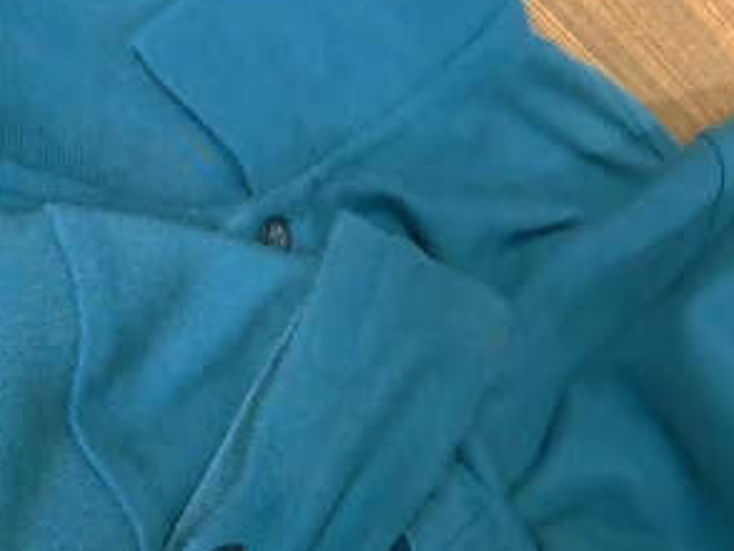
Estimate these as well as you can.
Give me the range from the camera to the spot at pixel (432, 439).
Its depth is about 9.8in.
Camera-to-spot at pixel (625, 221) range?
11.9in or so.
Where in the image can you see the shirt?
(346, 274)
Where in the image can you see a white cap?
I can't tell, because I don't see any white cap.
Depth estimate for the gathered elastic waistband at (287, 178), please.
I can't answer that: there isn't a gathered elastic waistband in the photo.
